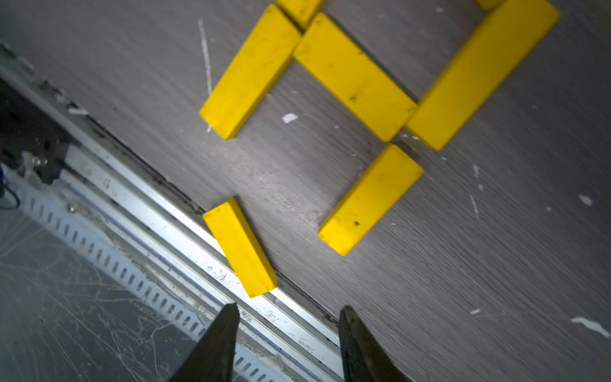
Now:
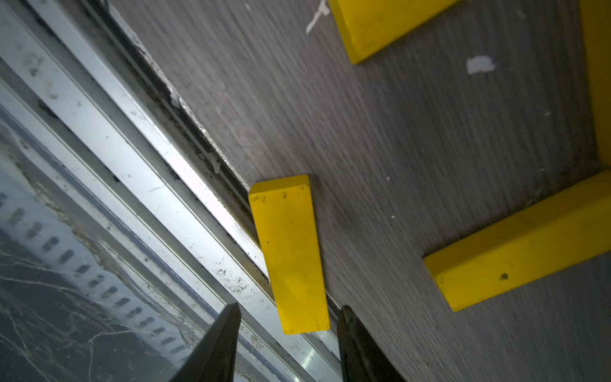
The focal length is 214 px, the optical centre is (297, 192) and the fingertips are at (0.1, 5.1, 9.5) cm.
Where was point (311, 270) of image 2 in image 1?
[247, 249]
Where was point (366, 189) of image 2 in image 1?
[267, 195]
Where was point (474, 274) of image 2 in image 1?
[338, 227]
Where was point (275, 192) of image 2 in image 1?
[214, 209]
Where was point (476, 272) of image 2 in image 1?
[339, 225]
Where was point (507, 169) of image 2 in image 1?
[335, 160]
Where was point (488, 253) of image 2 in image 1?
[338, 211]
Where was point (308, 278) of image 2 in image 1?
[248, 255]
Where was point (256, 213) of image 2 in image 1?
[209, 224]
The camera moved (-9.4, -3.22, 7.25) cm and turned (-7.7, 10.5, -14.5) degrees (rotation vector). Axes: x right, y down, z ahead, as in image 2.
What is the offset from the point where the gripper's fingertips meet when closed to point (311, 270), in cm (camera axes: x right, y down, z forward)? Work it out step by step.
In image 1: (247, 249)
Lens distortion: small
With the camera's turn undone = (247, 249) rotated by (7.7, -10.5, 14.5) degrees = (195, 202)
Shift in x = 195 − 311 = -116 px
Pixels from centre = 195 − 297 = -102 px
Depth = (focal length × move right − pixels from centre × move ahead) ÷ shift = (214 × (-9.4) − (-102) × 7.25) ÷ (-116) = (-2011.6 − (-739.5)) ÷ (-116) = -1272.1 ÷ (-116) = 11.0 cm
Right of the camera ≈ 0.7 cm
Down from the camera ≈ 3.7 cm
Offset = (right, down, depth) − fingertips = (0.7, 3.7, 11.0) − (0.1, 5.1, 9.5) = (0.6, -1.4, 1.5) cm
Between the fingers? no
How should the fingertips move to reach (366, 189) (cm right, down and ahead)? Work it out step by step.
In image 1: (267, 195)
Lens distortion: small
With the camera's turn undone = (267, 195) rotated by (7.7, -10.5, 14.5) degrees = (229, 153)
Shift in x = 229 − 366 = -137 px
Pixels from centre = 229 − 297 = -68 px
Depth = (focal length × move right − pixels from centre × move ahead) ÷ shift = (214 × (-9.4) − (-68) × 7.25) ÷ (-137) = (-2011.6 − (-493)) ÷ (-137) = -1518.6 ÷ (-137) = 11.1 cm
Right of the camera = (x − centre x) × depth ÷ focal length = (366 − 297) × 11.1 ÷ 214 = 3.6 cm
Down from the camera = (y − centre y) × depth ÷ focal length = (189 − 192) × 11.1 ÷ 214 = -0.2 cm
Offset = (right, down, depth) − fingertips = (3.6, -0.2, 11.1) − (0.1, 5.1, 9.5) = (3.5, -5.3, 1.6) cm
Between the fingers? no
